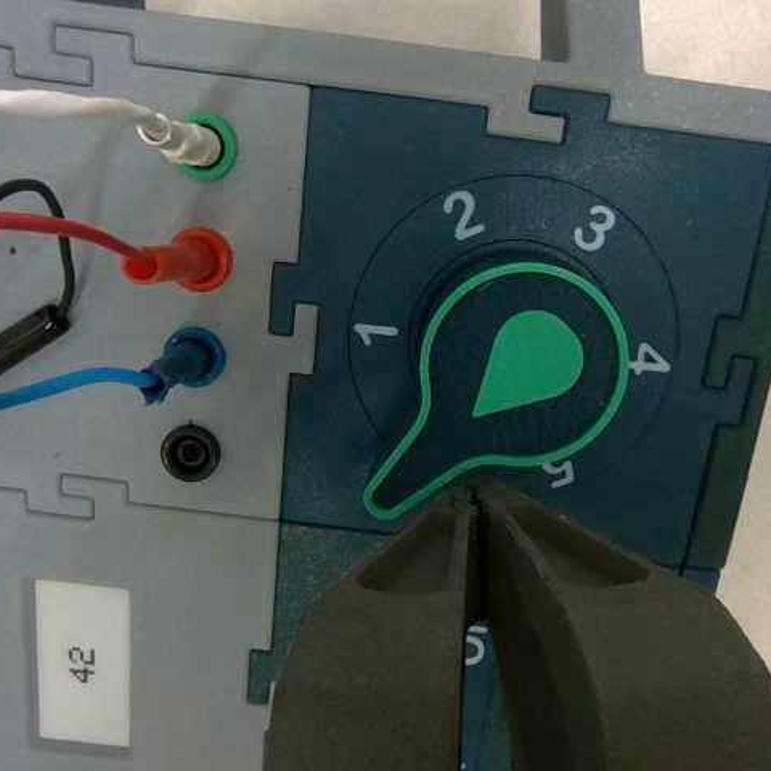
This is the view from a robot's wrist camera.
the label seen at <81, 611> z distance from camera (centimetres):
17.7
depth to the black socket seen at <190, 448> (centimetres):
16.4
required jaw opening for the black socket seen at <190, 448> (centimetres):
1.3
